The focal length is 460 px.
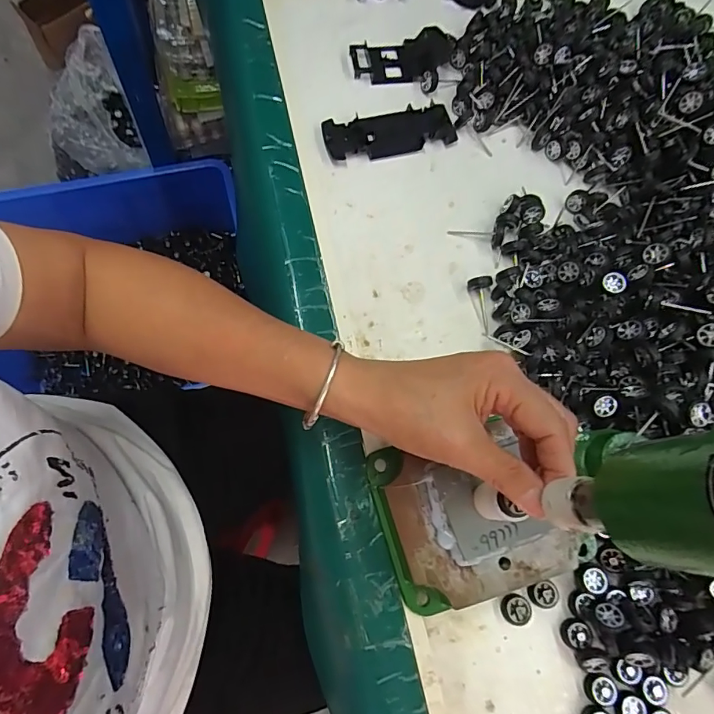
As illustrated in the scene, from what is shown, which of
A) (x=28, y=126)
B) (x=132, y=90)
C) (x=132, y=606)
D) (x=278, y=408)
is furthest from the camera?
(x=28, y=126)

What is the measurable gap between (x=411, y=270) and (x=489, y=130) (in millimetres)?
174

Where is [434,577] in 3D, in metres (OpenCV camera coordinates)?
(0.050, 0.147, 0.304)

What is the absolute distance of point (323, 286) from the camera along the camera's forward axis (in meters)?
0.390

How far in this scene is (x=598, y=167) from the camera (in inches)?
18.01

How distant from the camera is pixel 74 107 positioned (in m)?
1.020

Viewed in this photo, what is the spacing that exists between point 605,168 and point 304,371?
0.371 m

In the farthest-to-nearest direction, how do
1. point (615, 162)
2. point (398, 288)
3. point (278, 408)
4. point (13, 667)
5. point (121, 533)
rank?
1. point (278, 408)
2. point (615, 162)
3. point (398, 288)
4. point (121, 533)
5. point (13, 667)

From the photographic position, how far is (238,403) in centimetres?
55.4

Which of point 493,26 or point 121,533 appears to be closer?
point 121,533

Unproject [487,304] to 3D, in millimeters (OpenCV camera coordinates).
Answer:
(112, -44, 412)

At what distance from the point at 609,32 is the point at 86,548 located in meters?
0.636

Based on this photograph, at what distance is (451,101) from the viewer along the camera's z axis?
467mm

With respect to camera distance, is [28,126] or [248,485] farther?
[28,126]

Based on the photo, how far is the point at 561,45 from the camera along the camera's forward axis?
474mm

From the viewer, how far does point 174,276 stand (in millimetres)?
291

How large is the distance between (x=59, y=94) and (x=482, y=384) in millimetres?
1222

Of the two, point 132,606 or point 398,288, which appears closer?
point 132,606

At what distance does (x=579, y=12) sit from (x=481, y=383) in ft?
1.607

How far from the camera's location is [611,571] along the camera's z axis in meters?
0.345

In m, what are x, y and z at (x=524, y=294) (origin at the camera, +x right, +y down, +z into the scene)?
(0.133, -0.049, 0.384)

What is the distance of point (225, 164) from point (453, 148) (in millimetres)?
673

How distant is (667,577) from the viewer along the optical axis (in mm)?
340
